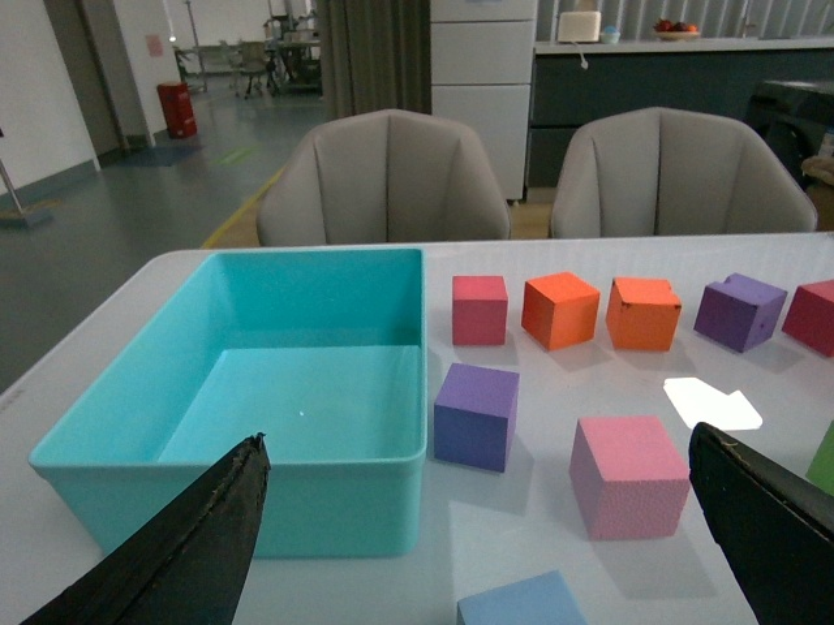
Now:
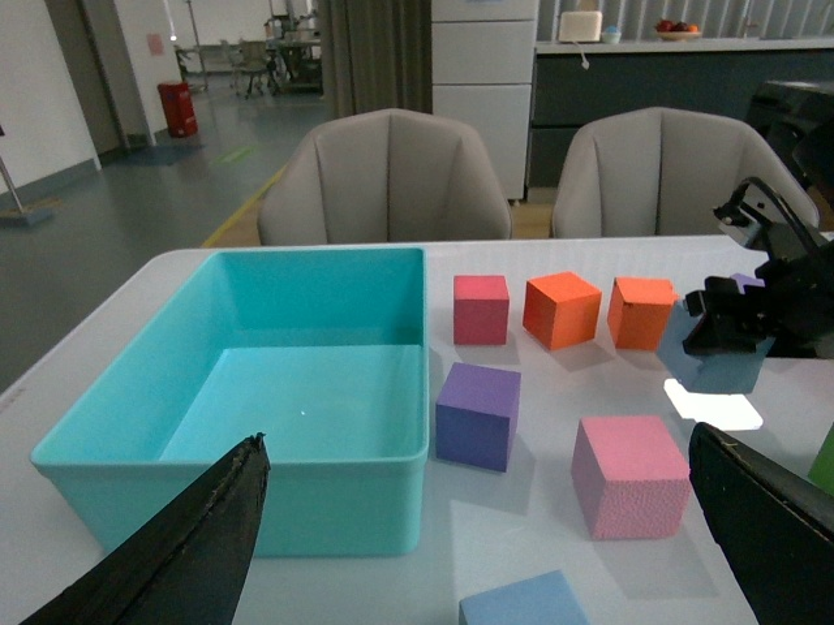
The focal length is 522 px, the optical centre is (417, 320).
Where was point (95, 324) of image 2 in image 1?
[94, 326]
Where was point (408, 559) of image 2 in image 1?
[406, 560]
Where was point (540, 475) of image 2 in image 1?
[538, 476]
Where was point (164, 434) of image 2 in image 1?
[163, 435]
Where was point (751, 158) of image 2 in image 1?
[749, 158]
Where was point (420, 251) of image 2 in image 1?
[418, 252]
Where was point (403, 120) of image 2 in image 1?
[402, 121]
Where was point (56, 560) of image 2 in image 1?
[55, 562]
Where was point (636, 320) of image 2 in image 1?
[635, 321]
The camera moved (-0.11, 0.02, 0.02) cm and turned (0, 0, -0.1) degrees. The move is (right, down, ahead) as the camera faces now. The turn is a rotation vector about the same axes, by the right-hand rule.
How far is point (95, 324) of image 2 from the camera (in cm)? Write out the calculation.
Same point in image 1: (94, 326)
Lens distortion: small
Without the rotation = (94, 326) rotated by (0, 0, 0.1) degrees = (94, 325)
Parallax in x = 94 - 95 = -1 px, too small to triangulate
Estimated depth ≈ 64.1 cm
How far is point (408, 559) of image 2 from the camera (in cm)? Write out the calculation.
Same point in image 1: (406, 560)
Lens distortion: small
Without the rotation = (406, 560) rotated by (0, 0, 0.1) degrees = (406, 560)
Parallax in x = 406 - 408 = -2 px, too small to triangulate
Estimated depth ≈ 35.4 cm
